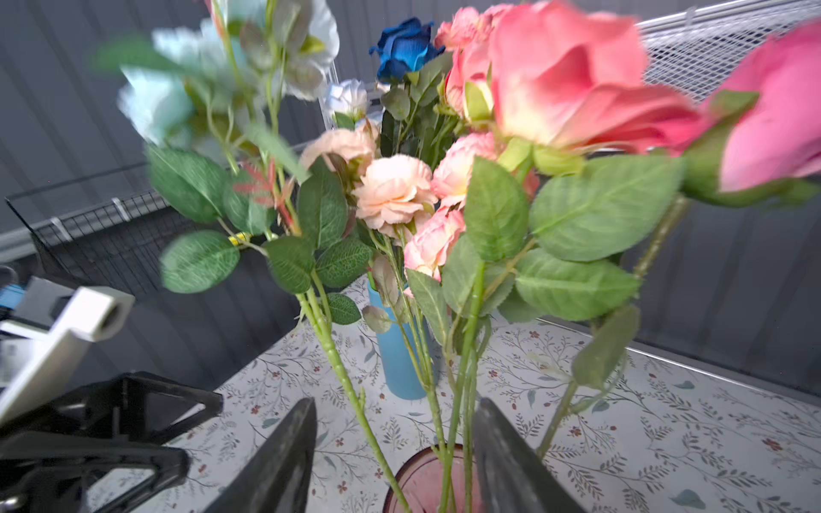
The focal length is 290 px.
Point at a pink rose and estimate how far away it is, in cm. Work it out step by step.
Location: (434, 239)
Edge pixels: (419, 271), (449, 209)
Span in pixels = √((449 - 419)² + (271 - 209)²) = 69 px
Physical span ≈ 4.8 cm
Depth = focal length × physical span / span in pixels = 290 × 4.8 / 69 = 20.2 cm
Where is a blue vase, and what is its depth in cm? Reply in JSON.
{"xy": [397, 364], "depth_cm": 46.5}
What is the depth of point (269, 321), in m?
0.744
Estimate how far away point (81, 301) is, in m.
0.193
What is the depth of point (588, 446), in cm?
39.7
